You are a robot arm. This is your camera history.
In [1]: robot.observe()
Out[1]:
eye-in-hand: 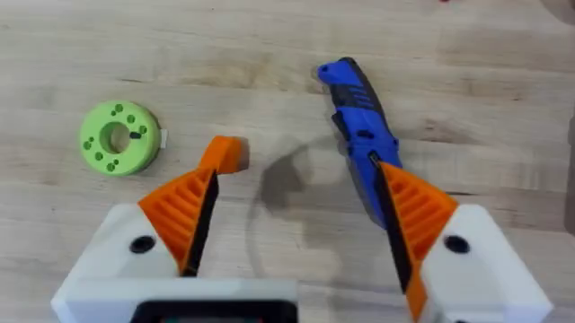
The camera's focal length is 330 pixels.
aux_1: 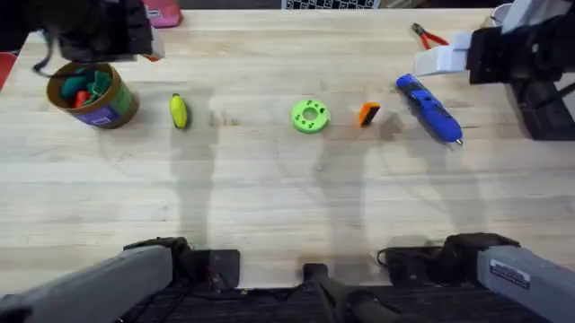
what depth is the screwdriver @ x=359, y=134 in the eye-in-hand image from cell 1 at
35.2 cm.
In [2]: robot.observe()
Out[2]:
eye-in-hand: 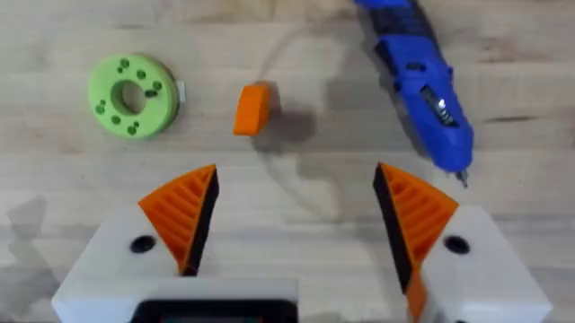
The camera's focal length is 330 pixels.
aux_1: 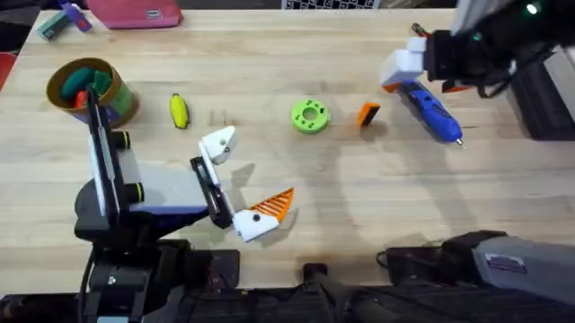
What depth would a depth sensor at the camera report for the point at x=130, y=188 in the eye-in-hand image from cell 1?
39.9 cm.
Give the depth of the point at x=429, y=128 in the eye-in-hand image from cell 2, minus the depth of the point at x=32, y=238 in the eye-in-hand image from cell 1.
-9.2 cm.
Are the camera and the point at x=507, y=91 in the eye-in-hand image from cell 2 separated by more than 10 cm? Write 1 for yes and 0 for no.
1
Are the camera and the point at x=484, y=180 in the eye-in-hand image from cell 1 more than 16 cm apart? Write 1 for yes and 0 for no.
1
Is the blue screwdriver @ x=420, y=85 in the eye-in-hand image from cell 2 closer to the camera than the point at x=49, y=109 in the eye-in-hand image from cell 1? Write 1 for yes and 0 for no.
1
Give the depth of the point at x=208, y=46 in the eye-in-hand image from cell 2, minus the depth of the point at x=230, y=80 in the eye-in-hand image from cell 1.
-5.5 cm.
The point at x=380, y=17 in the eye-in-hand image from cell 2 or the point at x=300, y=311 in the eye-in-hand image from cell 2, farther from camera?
The point at x=300, y=311 in the eye-in-hand image from cell 2.
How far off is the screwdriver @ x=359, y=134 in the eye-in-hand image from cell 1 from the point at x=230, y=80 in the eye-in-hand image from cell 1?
16.8 cm.
